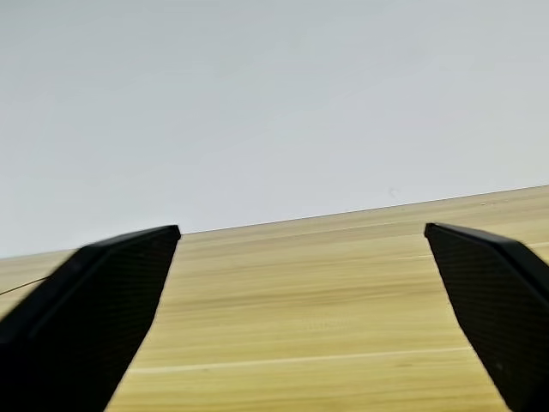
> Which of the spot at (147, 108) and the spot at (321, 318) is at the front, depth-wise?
the spot at (321, 318)
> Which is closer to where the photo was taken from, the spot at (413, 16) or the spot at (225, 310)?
the spot at (225, 310)
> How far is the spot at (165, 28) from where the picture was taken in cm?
53.3 cm
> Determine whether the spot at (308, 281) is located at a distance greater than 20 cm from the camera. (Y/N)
Y
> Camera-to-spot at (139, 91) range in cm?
56.9 cm
